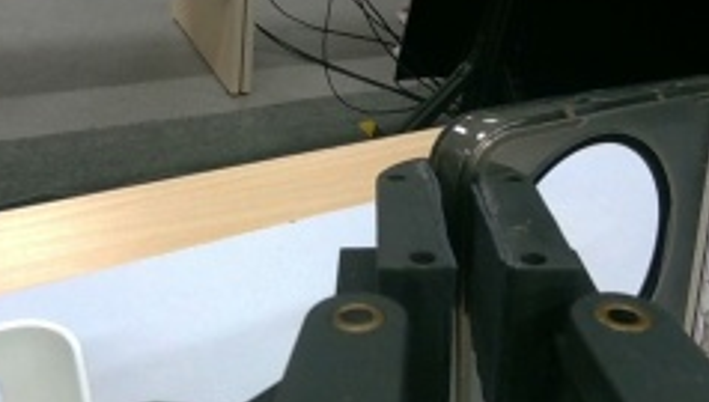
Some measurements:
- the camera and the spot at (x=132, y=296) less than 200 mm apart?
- no
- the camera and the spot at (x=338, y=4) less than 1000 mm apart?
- no
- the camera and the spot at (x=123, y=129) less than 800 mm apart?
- no
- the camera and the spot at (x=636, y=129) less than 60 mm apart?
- no
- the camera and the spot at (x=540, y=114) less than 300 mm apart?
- yes
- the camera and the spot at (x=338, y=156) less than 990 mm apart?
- yes
